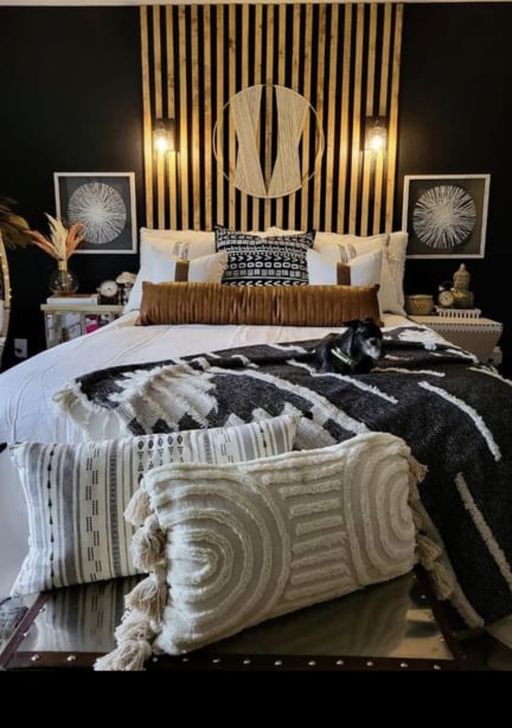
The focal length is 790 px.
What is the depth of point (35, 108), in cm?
439.4
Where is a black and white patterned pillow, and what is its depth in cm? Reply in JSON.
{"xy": [264, 258], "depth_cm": 366.1}
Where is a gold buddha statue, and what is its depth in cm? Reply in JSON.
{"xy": [462, 289], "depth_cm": 422.6}
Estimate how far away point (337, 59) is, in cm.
426.3
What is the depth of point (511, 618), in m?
2.201
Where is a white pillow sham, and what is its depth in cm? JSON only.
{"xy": [106, 491], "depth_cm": 202.3}
